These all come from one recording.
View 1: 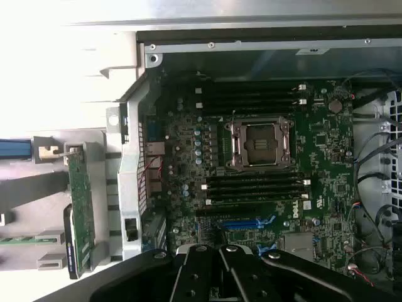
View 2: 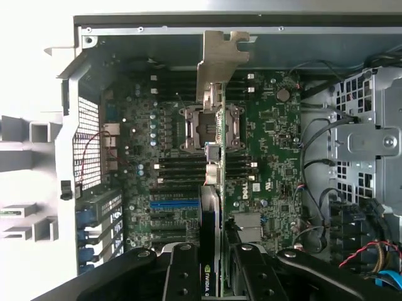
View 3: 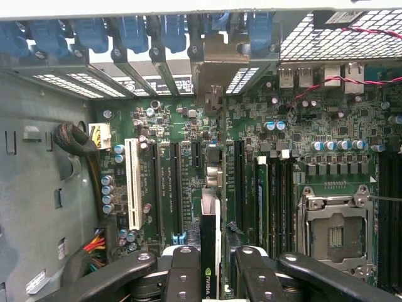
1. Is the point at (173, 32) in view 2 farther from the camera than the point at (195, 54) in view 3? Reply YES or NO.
YES
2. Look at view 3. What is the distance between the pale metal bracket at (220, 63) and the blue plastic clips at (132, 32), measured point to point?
4.5 centimetres
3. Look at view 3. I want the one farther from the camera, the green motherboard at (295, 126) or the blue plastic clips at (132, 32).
the green motherboard
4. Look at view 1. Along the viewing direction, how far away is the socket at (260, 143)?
36.1 centimetres
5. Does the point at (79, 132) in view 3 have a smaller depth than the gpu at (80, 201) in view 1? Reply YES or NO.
YES
